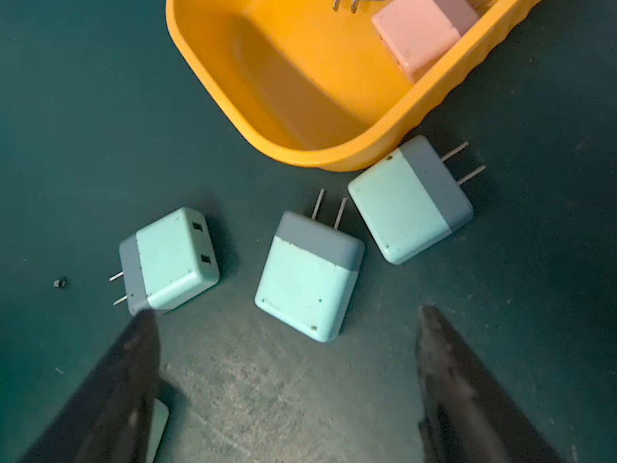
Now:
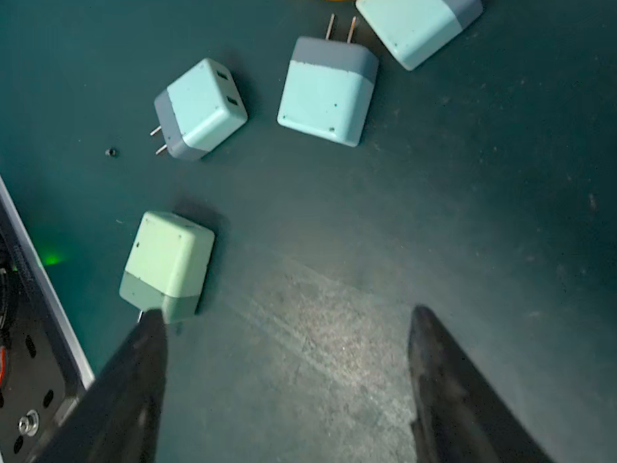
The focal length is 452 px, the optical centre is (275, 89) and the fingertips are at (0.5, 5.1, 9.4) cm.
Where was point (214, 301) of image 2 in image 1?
out of view
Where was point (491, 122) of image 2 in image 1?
[476, 340]
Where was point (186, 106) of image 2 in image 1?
[156, 262]
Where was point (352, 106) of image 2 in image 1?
[336, 302]
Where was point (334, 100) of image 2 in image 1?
[319, 295]
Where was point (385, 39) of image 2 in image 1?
[376, 237]
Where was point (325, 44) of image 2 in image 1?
[313, 227]
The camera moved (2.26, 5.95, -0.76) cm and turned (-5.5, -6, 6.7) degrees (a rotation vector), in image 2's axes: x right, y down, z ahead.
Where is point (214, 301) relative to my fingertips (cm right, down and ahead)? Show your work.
In image 1: out of view, so can't triangulate
Estimated depth ≈ 25.4 cm
Right of the camera ≈ -3.4 cm
Down from the camera ≈ 11.1 cm
From the fingertips = (right, down, depth) - fingertips = (-3.4, 11.1, 25.4) - (0.5, 5.1, 9.4) = (-3.9, 6.0, 16.0) cm
If I closed now, would that point be between the fingertips? no
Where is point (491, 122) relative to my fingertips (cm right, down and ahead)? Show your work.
In image 1: (476, 340)
Lens distortion: small, but non-square pixels can throw off triangulation
Estimated depth ≈ 20.9 cm
Right of the camera = (x - centre x) · depth / focal length = (491 - 275) · 20.9 / 452 = 10.0 cm
Down from the camera = (y - centre y) · depth / focal length = (122 - 89) · 20.9 / 452 = 1.5 cm
From the fingertips = (right, down, depth) - fingertips = (10.0, 1.5, 20.9) - (0.5, 5.1, 9.4) = (9.5, -3.6, 11.5) cm
If I closed now, would that point be between the fingertips? no
